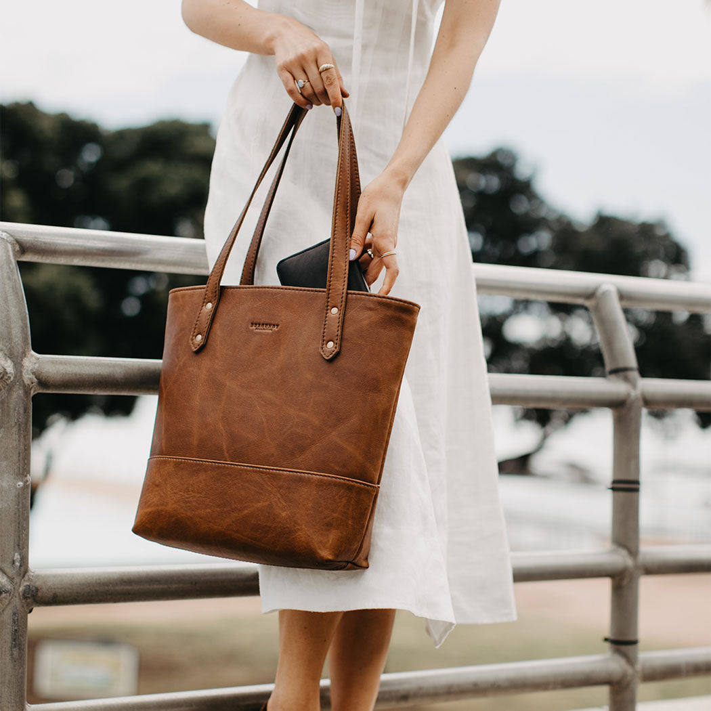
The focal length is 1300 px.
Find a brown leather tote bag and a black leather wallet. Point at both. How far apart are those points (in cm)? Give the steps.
Brown leather tote bag: at (278, 403), depth ≈ 170.7 cm
Black leather wallet: at (316, 269), depth ≈ 174.8 cm
Difference across the image ≈ 18.6 cm
Depth difference = 174.8 - 170.7 = 4.1 cm
Straight-line distance = √(difference across the image² + depth difference²) = √(18.6² + 4.1²) = 19.0 cm
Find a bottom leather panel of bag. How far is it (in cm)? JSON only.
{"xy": [257, 512], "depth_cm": 168.3}
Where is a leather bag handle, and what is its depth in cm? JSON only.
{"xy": [337, 236], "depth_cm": 173.2}
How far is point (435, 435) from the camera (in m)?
1.96
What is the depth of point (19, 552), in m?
1.91
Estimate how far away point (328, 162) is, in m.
1.96
